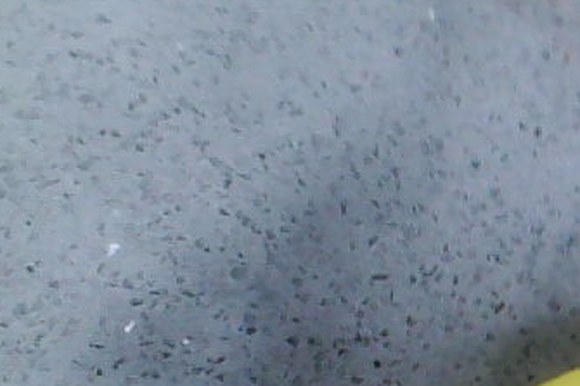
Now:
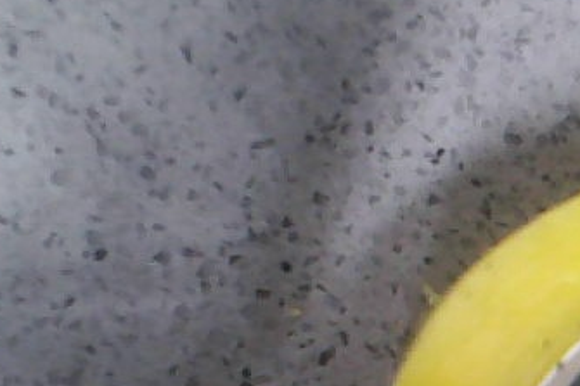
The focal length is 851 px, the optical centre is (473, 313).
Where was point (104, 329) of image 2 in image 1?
[240, 384]
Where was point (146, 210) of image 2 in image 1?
[290, 306]
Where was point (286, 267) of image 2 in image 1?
[377, 364]
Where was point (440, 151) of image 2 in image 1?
[501, 305]
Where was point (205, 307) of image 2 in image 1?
[313, 381]
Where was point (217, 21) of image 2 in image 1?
[368, 191]
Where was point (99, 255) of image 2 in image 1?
[250, 331]
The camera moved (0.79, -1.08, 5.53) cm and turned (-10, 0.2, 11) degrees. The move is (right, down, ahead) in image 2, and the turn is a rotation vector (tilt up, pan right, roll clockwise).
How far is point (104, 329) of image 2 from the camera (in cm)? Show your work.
Same point in image 1: (240, 384)
Lens distortion: small
Corrected for the turn = (240, 384) rotated by (10, -0.2, -11) degrees = (241, 279)
Shift in x = 241 - 104 = 137 px
Pixels from centre = 241 - 473 = -232 px
Depth = (focal length * move right - pixels from centre * move ahead) / shift = (851 * 0.79 - (-232) * 5.53) / 137 = (672.29 - (-1282.96)) / 137 = 1955.25 / 137 = 14.3 cm
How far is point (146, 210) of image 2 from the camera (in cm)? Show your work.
Same point in image 1: (290, 306)
Lens distortion: small
Corrected for the turn = (290, 306) rotated by (10, -0.2, -11) degrees = (272, 193)
Shift in x = 272 - 146 = 126 px
Pixels from centre = 272 - 473 = -201 px
Depth = (focal length * move right - pixels from centre * move ahead) / shift = (851 * 0.79 - (-201) * 5.53) / 126 = (672.29 - (-1111.53)) / 126 = 1783.82 / 126 = 14.2 cm
